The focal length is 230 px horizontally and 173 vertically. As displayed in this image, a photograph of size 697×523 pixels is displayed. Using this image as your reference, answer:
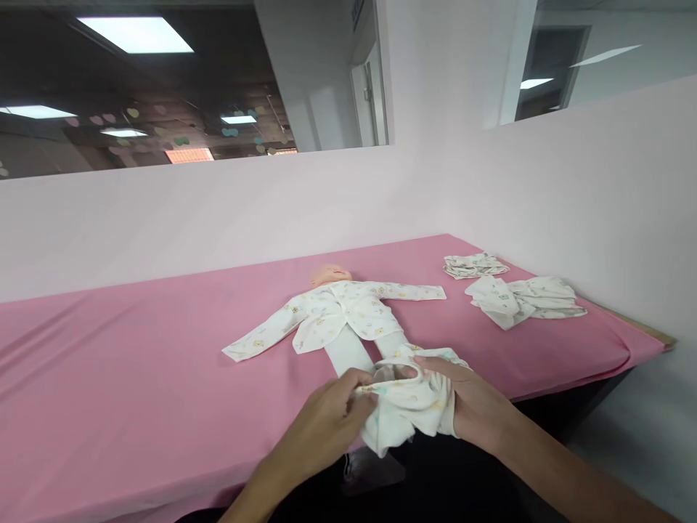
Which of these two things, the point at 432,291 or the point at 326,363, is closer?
the point at 326,363

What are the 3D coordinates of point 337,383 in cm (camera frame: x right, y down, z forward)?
(-1.1, 18.2, 26.2)

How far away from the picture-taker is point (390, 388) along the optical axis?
262 millimetres

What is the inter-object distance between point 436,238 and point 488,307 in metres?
0.536

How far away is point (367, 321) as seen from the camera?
426mm

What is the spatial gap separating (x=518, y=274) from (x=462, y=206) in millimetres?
475

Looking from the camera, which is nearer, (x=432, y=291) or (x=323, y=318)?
(x=323, y=318)

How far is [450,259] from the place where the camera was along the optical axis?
68.4 centimetres

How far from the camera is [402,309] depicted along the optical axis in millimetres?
542

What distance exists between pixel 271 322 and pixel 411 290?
34.0 centimetres

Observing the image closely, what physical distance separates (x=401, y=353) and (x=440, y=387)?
0.072 metres

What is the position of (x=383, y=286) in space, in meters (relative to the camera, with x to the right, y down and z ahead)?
(0.089, 0.081, 0.559)

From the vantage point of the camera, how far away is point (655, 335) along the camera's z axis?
0.387 meters

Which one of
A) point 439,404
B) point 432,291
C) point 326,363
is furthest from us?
point 432,291

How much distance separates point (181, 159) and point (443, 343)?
10.925 m

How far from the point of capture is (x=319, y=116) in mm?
1824

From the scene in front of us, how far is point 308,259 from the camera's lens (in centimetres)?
88.7

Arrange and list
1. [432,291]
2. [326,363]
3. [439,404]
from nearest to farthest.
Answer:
[439,404] → [326,363] → [432,291]

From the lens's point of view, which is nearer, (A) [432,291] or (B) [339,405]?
(B) [339,405]

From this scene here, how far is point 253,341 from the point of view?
1.663 feet

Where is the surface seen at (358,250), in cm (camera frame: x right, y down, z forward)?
(4.3, -5.6, 90.6)

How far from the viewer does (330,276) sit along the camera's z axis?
0.594 metres

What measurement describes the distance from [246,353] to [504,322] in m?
0.537
